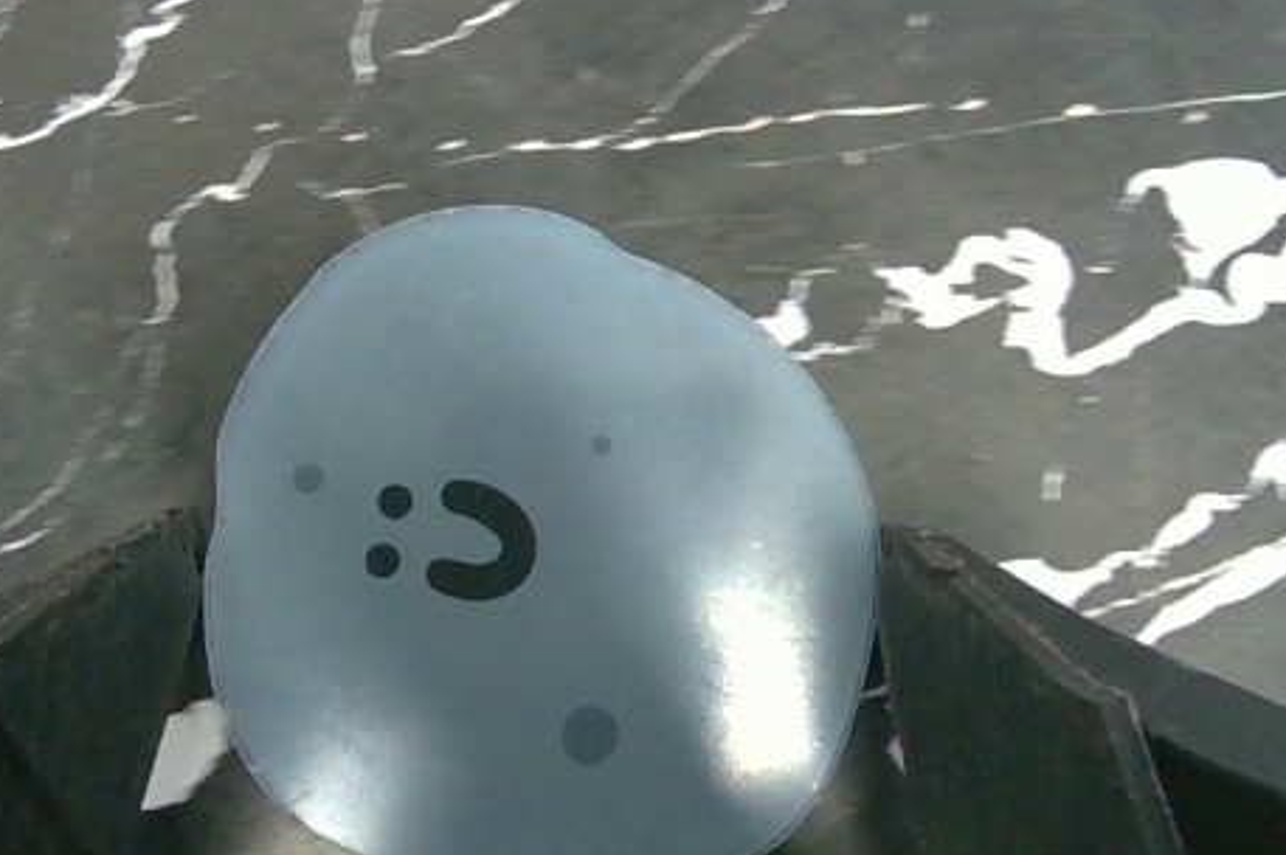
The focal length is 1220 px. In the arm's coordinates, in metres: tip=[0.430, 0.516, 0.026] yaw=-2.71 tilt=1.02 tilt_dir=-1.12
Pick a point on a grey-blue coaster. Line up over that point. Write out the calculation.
Grey-blue coaster: at (541, 549)
Spot straight below the gripper: (526, 550)
Gap right in the image: about 0.001 m
Gap up in the image: about 0.000 m
Image right, in the arm's axes = (cos(yaw), sin(yaw)) = (cos(-2.71), sin(-2.71)) = (-0.908, -0.418)
Image up, in the arm's axes = (-sin(yaw), cos(yaw)) = (0.418, -0.908)
Move = gap right * image right + gap up * image up = 0.001 * (-0.908, -0.418) + 0.000 * (0.418, -0.908) = (-0.001, 0.000) m
Target = tip + move = (0.430, 0.516) + (-0.001, 0.000) = (0.429, 0.516) m
Distance to move = sqrt((-0.001)^2 + 0.000^2) = 0.001 m
Lined up already (within 0.02 m)? 0.001 < 0.02, so yes
